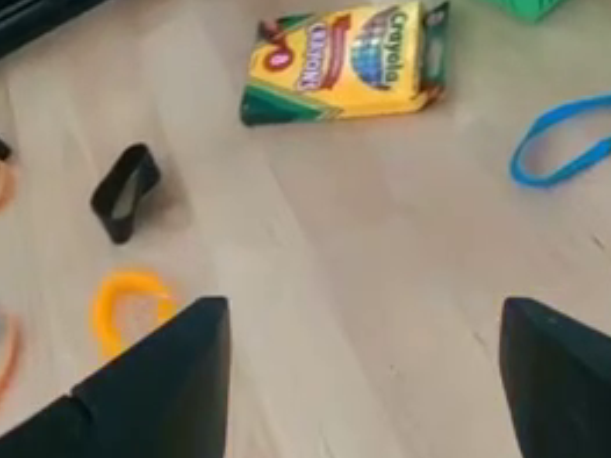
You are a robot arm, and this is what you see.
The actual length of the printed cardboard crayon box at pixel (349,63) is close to 10.8 centimeters.
